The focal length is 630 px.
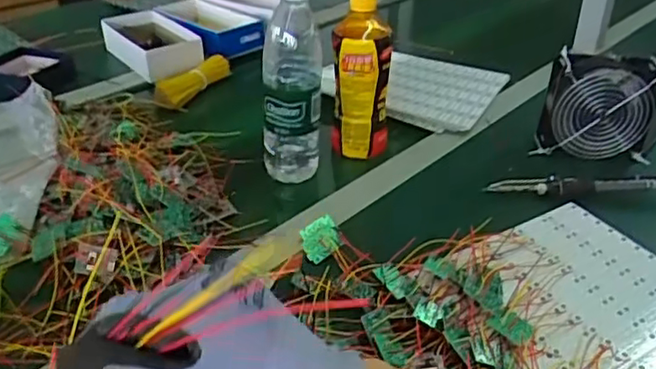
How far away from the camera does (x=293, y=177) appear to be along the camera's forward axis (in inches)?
28.76

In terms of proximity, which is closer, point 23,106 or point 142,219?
point 142,219

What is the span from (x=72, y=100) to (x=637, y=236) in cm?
73.4

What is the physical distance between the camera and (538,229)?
25.92 inches

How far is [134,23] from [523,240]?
0.769m

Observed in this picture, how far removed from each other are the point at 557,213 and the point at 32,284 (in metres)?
0.534

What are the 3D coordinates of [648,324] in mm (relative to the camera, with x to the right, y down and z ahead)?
(281, 123, 544)

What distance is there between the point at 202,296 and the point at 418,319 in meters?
0.293

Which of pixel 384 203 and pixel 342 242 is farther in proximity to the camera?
pixel 384 203

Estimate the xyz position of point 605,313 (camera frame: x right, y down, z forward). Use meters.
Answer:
(0.249, 0.116, 0.560)

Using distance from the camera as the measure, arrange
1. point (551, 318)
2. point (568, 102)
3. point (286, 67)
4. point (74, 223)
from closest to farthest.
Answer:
point (551, 318), point (74, 223), point (286, 67), point (568, 102)

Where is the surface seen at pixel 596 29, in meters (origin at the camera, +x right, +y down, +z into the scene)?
(0.489, -0.282, 1.128)

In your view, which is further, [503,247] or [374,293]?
[503,247]

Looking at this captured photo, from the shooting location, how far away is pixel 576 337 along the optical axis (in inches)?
20.97

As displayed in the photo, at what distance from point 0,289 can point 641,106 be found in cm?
71.2

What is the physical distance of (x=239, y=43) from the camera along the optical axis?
1.020 metres

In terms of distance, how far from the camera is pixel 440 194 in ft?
2.320

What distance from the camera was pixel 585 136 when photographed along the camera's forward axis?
767 mm

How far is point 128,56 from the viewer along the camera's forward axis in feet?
3.207

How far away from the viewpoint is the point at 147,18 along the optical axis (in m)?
1.082

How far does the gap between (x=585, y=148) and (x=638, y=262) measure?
0.643ft

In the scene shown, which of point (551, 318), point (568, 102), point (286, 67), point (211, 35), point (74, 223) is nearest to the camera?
point (551, 318)

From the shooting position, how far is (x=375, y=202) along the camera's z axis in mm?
692
